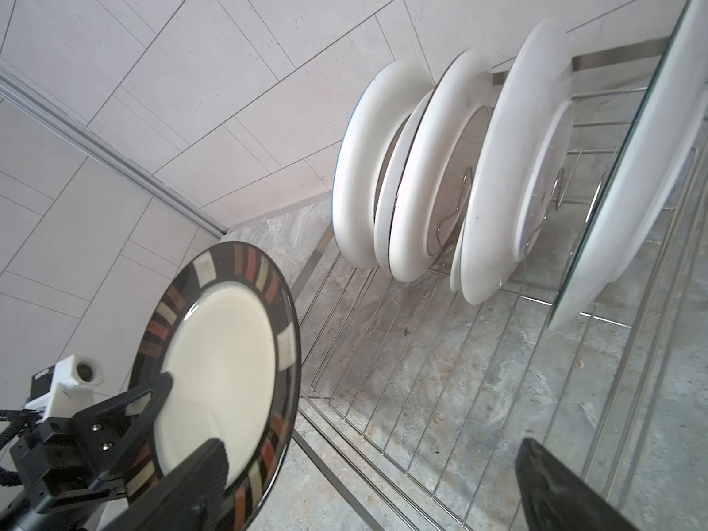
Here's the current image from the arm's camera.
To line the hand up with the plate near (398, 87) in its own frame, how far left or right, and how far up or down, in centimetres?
Go 3.5 centimetres right and 11.6 centimetres up.
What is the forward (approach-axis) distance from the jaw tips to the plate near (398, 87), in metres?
About 0.248 metres, forward only.
